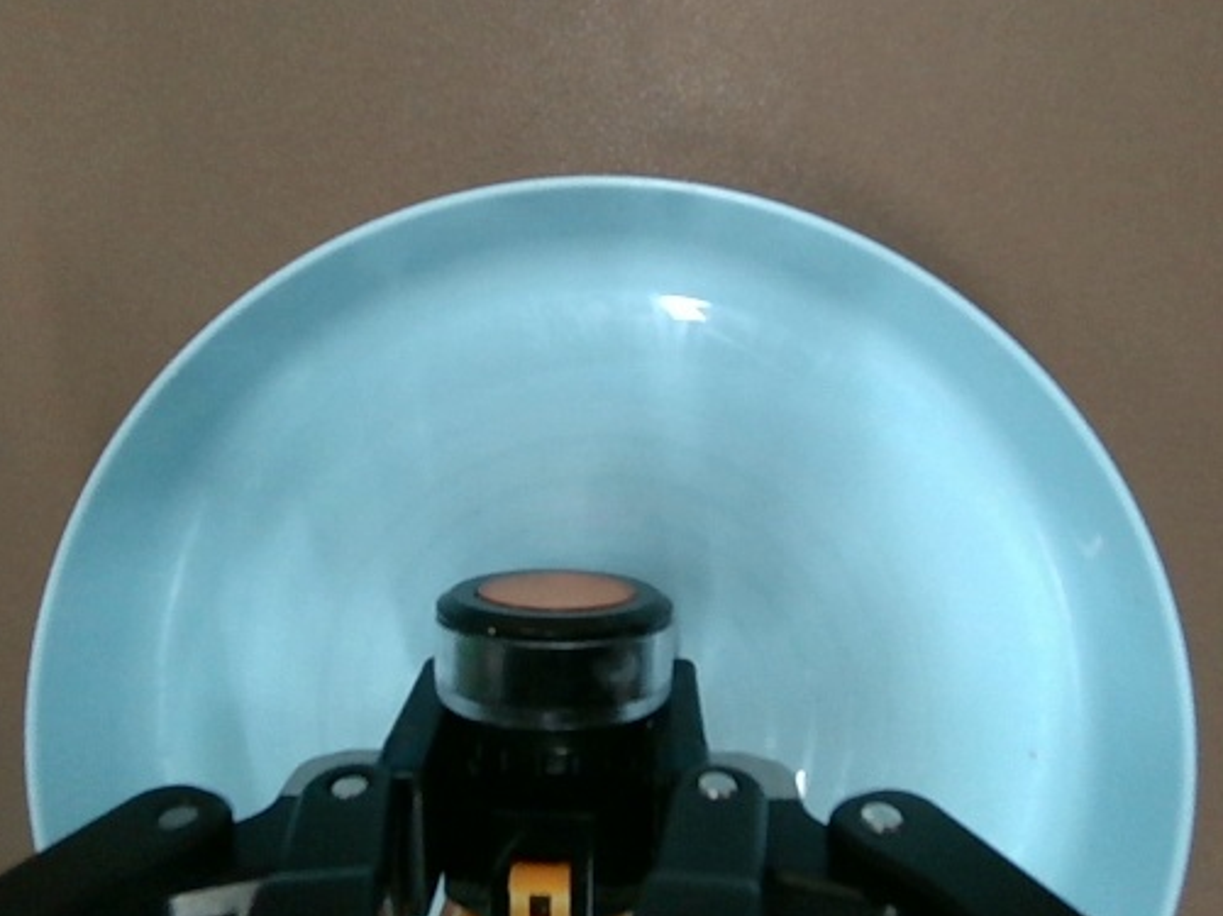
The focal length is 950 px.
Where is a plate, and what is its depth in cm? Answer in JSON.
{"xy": [687, 389], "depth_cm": 16.0}
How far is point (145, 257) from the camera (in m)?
0.17
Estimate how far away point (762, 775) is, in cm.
13.2
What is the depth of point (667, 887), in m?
0.09
